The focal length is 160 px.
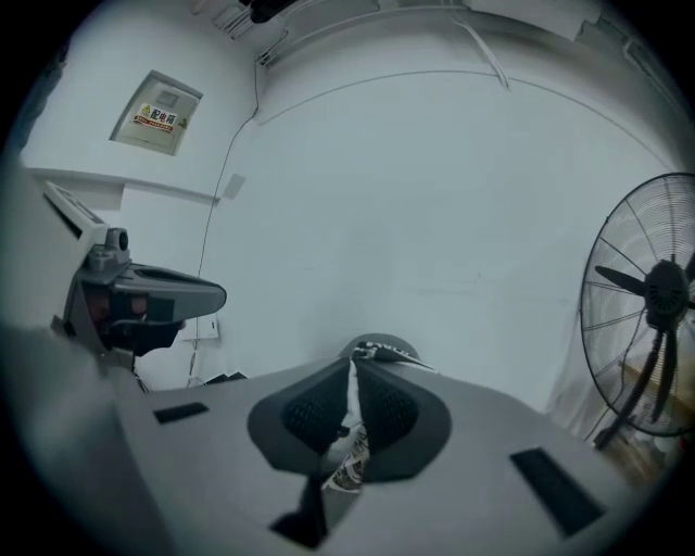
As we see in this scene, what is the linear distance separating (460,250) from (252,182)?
4.300 feet

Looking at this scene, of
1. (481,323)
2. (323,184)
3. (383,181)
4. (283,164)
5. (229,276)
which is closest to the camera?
(481,323)

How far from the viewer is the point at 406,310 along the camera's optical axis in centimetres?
62.1

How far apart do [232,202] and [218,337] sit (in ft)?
3.57

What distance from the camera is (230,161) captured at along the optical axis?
91.8 centimetres

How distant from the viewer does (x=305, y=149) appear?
78.3 centimetres

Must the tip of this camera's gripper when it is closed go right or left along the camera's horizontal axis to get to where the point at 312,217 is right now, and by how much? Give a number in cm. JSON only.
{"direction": "left", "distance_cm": 19.2}

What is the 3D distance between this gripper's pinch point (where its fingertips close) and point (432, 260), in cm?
57.9

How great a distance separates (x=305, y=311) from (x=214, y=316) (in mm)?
792

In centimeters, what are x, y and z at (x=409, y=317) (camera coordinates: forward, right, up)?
(61.7, 22.7, -16.0)

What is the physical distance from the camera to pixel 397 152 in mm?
605

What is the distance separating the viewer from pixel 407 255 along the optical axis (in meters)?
0.61

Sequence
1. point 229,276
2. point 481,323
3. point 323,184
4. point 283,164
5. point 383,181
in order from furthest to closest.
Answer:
point 229,276 → point 283,164 → point 323,184 → point 383,181 → point 481,323

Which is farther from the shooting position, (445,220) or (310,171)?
(310,171)

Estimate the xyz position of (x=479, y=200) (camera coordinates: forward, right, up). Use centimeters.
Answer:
(50.1, 48.5, 29.4)

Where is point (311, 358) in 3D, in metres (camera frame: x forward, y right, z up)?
(0.799, -0.218, -0.433)

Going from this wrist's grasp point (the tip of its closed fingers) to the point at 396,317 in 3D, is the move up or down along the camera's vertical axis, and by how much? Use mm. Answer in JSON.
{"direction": "down", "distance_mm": 111}

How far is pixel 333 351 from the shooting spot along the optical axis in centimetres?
74.5

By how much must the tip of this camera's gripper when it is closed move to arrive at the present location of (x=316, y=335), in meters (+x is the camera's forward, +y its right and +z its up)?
(0.671, -0.171, -0.235)

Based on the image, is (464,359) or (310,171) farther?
(310,171)

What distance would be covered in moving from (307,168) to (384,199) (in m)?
0.48

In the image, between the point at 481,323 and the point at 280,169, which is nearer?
the point at 481,323

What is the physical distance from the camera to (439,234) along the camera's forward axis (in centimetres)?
56.8

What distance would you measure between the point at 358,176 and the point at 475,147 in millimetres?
530

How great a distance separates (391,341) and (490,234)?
1.806 feet

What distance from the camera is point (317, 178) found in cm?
75.6

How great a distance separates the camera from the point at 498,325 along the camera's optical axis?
48.7 centimetres
